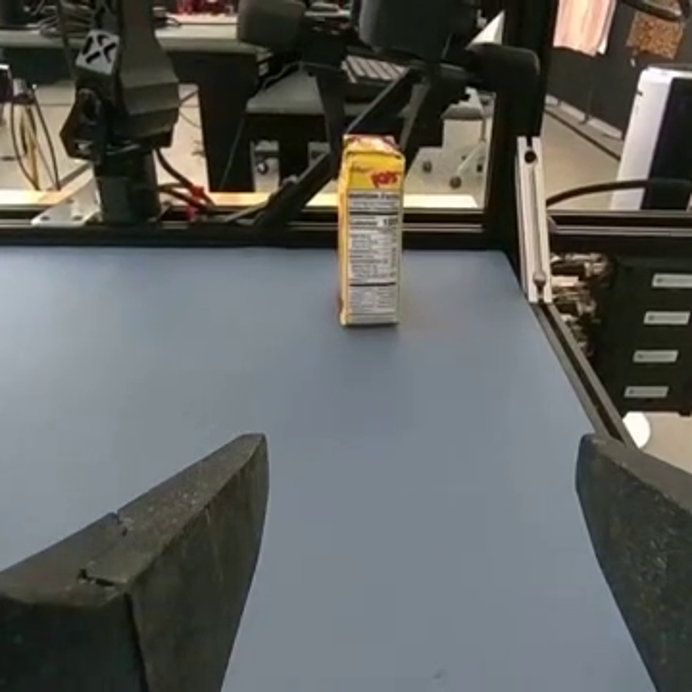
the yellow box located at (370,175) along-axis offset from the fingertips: 31.6 cm
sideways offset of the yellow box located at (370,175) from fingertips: left 1.1 cm
